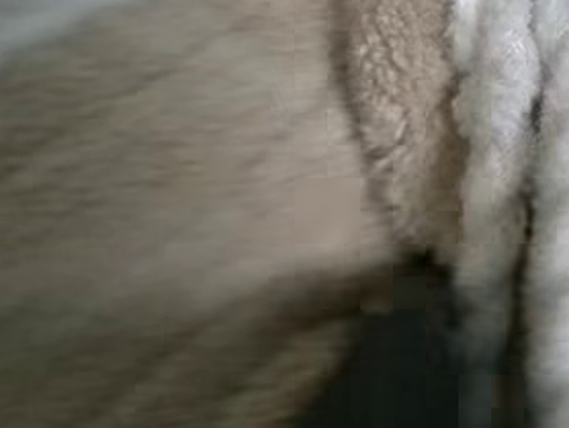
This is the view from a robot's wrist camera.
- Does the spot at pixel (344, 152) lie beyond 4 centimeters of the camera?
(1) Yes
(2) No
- 1
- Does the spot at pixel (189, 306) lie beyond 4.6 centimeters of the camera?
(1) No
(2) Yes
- 2
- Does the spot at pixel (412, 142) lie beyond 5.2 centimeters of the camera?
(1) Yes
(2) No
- 1
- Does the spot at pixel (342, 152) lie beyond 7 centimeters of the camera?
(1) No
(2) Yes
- 2
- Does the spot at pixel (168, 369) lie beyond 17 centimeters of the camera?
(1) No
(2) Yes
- 1
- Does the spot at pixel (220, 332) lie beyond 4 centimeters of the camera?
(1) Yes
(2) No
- 1
